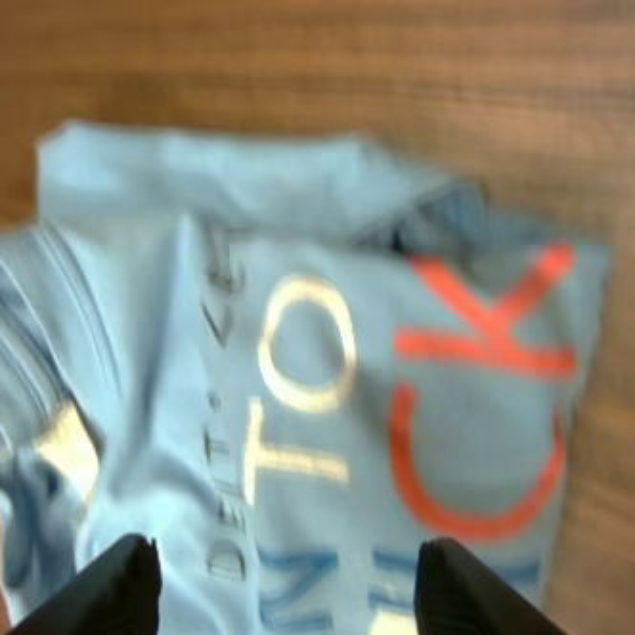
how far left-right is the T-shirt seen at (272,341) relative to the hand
left 0.4 cm
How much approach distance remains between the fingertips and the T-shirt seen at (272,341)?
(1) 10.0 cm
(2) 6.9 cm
(1) 10.0 cm
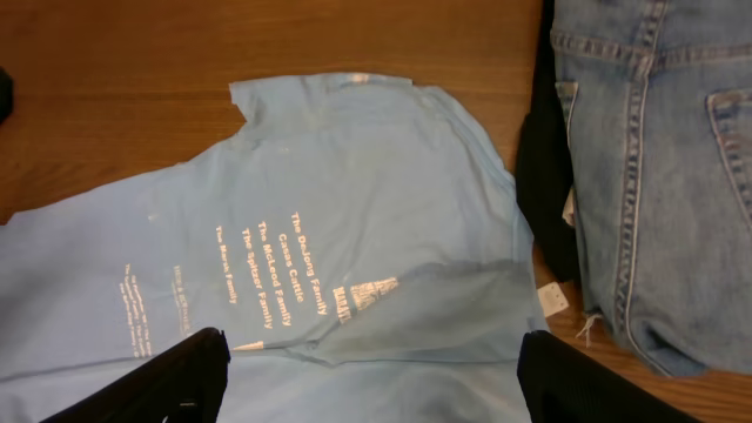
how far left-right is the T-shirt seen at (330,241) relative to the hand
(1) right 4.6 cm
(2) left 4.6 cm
(2) left 4.6 cm
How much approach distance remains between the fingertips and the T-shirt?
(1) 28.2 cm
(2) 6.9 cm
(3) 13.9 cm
(1) 28.2 cm
